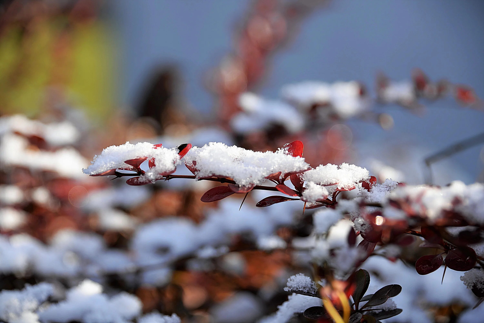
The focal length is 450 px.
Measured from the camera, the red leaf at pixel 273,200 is 196 millimetres away.
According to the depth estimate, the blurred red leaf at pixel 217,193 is 196 millimetres from the camera.
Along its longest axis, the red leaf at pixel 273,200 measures 19 millimetres.
